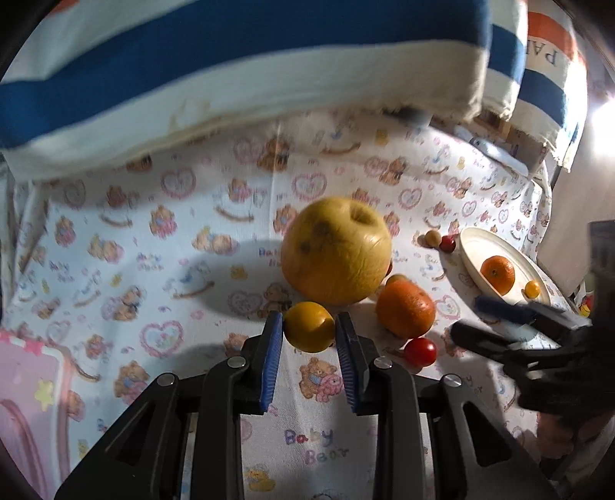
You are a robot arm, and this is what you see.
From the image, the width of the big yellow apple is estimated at 8.3 cm.
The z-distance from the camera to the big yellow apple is 15.3 cm.
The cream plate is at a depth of 30.2 cm.
